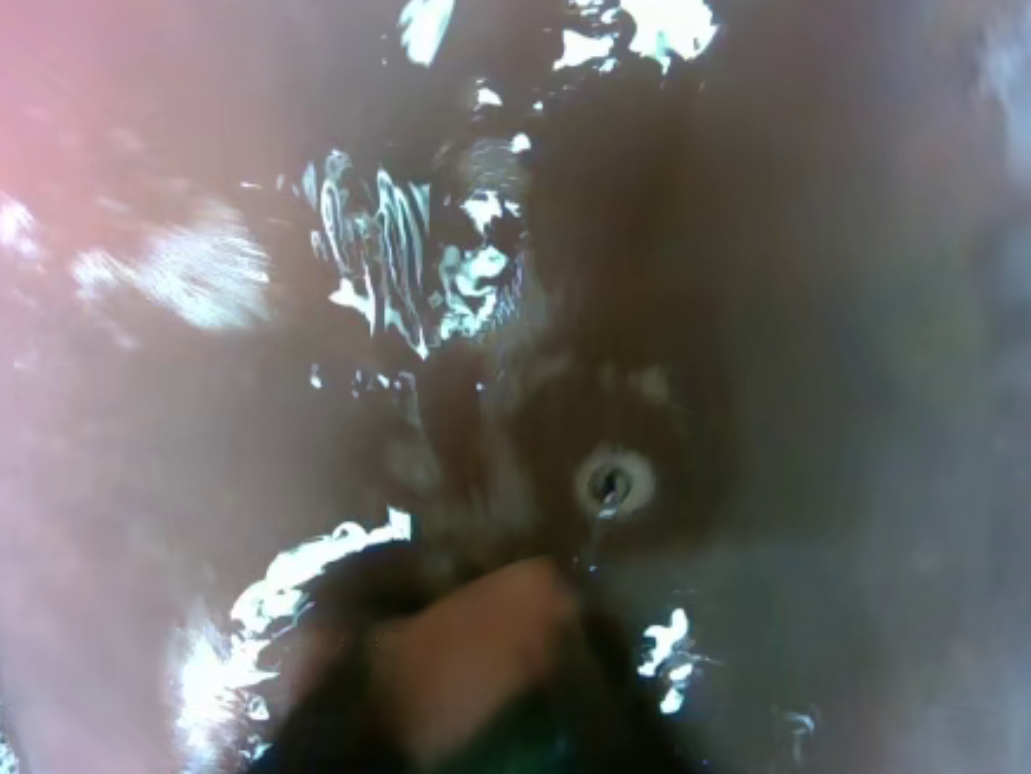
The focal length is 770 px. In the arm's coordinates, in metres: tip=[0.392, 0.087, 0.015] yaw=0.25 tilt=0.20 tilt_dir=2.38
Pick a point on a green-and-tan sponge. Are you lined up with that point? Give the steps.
Green-and-tan sponge: pixel (456, 659)
Spot straight below the gripper: (458, 650)
Error right in the picture ≈ 0.000 m
Error up in the picture ≈ 0.000 m
Picture right, in the arm's axes = (cos(yaw), sin(yaw)) = (cos(0.25), sin(0.25)) = (0.969, 0.247)
Picture up, in the arm's axes = (-sin(yaw), cos(yaw)) = (-0.247, 0.969)
Move = error right * picture right + error up * picture up = 0.000 * (0.969, 0.247) + 0.000 * (-0.247, 0.969) = (0.000, 0.000) m
Goal = tip + move = (0.392, 0.087) + (0.000, 0.000) = (0.392, 0.087) m
Length of the move = sqrt(0.000^2 + 0.000^2) = 0.000 m
Lined up (within 0.02 m)? 0.000 < 0.02, so yes
